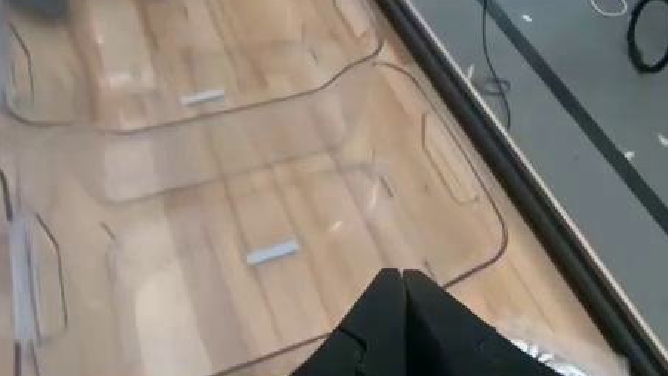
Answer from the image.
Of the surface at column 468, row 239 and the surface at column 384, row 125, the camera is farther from the surface at column 384, row 125.
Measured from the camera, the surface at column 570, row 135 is 1.61 m away.
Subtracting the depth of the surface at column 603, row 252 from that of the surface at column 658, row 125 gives 0.30 m.
